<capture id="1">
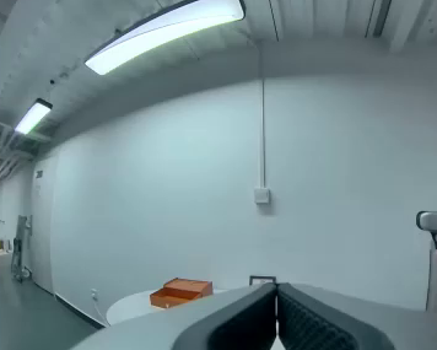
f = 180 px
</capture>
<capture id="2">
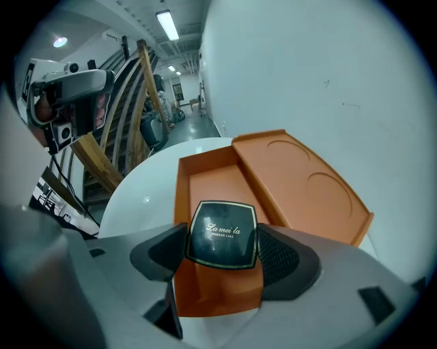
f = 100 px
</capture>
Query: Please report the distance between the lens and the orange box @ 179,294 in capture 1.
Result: 93 cm
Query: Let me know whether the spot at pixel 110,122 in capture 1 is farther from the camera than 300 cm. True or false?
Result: false
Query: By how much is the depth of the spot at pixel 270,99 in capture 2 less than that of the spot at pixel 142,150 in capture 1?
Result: 129 cm
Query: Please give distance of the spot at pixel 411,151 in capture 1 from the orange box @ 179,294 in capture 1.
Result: 160 cm
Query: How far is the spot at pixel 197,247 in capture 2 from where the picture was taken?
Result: 8 cm
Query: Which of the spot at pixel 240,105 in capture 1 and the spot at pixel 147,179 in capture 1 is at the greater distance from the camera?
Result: the spot at pixel 147,179 in capture 1
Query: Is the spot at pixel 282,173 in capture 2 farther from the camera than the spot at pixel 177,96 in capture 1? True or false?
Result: false
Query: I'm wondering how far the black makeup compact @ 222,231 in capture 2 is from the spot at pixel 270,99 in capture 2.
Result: 51 cm
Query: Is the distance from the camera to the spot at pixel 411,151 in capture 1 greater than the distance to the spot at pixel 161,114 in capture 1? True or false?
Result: false
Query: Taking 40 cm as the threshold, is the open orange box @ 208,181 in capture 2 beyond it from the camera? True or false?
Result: false
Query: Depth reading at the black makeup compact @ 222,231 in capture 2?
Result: 9 cm
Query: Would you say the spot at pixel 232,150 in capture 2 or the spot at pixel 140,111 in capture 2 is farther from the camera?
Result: the spot at pixel 140,111 in capture 2
